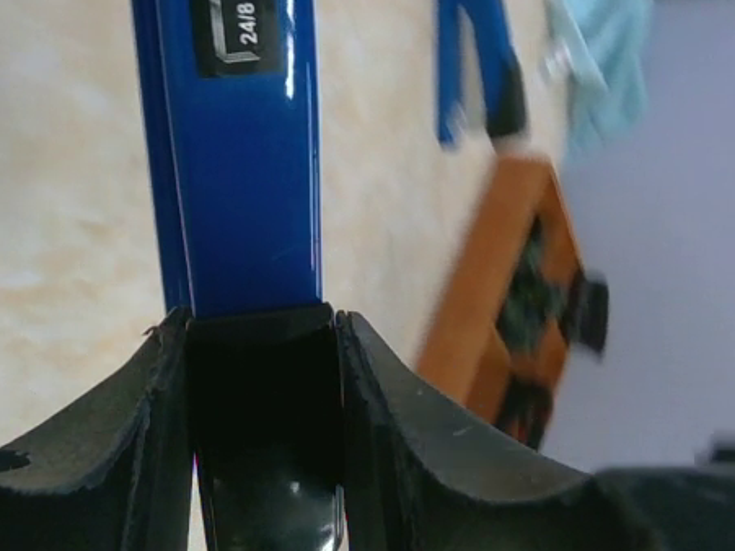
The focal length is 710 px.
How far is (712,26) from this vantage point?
873 mm

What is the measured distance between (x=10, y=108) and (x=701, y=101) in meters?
0.825

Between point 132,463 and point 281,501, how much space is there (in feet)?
0.185

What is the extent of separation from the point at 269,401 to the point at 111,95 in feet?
0.724

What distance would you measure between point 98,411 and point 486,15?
0.495 metres

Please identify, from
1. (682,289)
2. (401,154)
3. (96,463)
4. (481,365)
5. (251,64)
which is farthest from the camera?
(682,289)

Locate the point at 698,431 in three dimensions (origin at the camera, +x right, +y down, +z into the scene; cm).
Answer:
(36.4, 17.2, 85.1)

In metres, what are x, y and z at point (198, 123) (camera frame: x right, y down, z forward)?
(-0.029, -0.026, 0.115)

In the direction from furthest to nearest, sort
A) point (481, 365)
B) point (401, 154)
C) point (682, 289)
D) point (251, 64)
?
point (682, 289) > point (481, 365) > point (401, 154) > point (251, 64)

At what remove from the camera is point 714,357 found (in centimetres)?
84.9

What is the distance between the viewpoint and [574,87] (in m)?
0.834

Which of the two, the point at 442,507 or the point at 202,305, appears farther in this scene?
the point at 202,305

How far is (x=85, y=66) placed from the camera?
281 mm

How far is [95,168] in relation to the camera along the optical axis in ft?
0.970

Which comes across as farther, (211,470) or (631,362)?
(631,362)

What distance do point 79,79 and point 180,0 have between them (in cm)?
19.7

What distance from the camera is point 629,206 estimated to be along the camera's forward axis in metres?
0.904

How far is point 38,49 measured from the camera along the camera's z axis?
0.856 feet

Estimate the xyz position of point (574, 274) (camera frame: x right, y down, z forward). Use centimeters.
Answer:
(21.9, -0.2, 79.7)

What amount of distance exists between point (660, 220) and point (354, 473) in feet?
2.758

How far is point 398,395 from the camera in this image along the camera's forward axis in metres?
0.101

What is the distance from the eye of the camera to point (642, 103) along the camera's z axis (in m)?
0.900

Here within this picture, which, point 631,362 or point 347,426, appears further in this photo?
point 631,362
